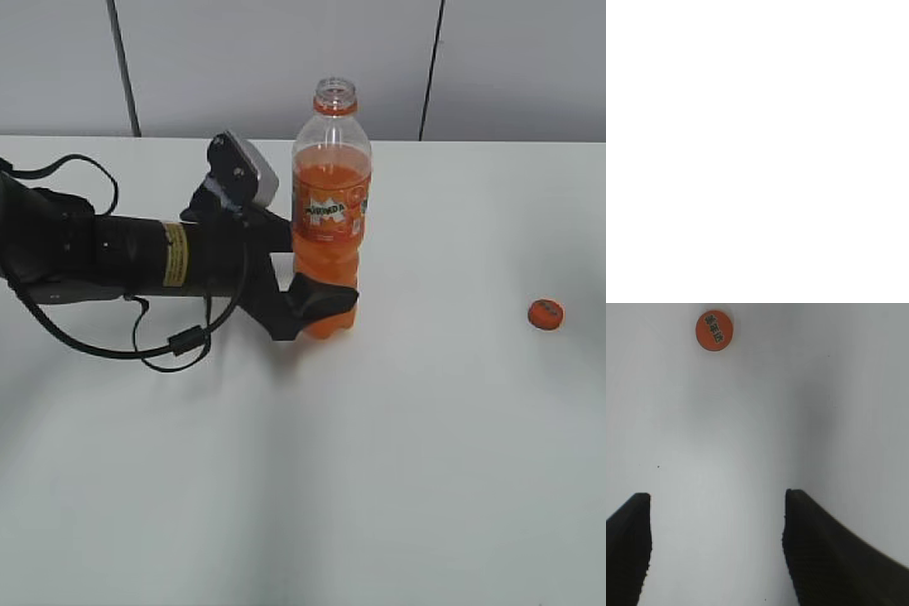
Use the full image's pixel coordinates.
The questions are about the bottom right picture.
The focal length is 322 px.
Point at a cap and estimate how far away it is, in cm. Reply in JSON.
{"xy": [714, 330], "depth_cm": 24.6}
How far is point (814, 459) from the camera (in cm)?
27.3
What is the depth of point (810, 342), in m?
0.258
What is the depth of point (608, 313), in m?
0.258
